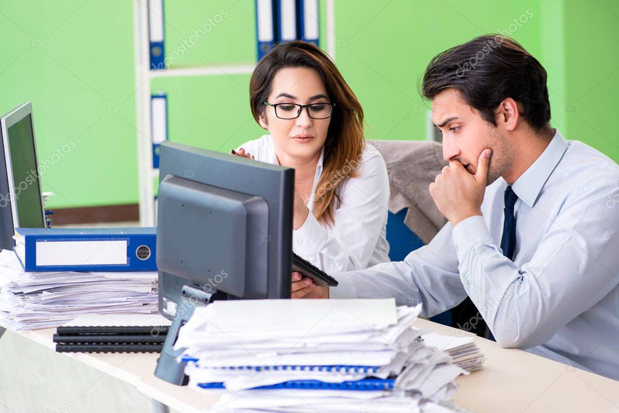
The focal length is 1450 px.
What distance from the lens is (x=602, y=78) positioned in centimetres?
746

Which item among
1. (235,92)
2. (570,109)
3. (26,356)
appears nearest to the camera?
(26,356)

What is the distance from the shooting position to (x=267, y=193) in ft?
7.32

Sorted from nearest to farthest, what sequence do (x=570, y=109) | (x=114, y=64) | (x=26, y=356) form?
(x=26, y=356) → (x=570, y=109) → (x=114, y=64)

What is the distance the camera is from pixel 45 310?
3.14 meters

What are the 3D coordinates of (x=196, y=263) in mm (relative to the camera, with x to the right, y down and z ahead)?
(-189, 95, 2428)

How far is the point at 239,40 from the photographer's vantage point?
29.6ft

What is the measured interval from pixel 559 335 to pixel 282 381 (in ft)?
4.22

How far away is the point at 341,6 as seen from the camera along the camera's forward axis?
8306 millimetres

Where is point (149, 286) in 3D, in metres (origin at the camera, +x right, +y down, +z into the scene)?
(-0.35, 0.17, 3.14)

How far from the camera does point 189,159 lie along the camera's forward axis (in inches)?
100.0

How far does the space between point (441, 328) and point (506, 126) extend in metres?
0.51

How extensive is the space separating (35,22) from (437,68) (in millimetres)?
7289

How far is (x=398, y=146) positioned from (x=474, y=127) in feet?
4.69

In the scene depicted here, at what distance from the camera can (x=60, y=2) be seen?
10256 mm

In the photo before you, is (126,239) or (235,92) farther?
(235,92)

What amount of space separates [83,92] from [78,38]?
403 millimetres

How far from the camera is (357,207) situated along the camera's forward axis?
14.3ft

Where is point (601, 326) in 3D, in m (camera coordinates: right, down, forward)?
(0.60, 0.25, 2.99)

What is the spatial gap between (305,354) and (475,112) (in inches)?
59.3

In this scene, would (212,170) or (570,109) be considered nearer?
(212,170)

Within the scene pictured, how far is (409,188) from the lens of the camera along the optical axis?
180 inches

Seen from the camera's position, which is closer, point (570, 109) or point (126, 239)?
point (126, 239)
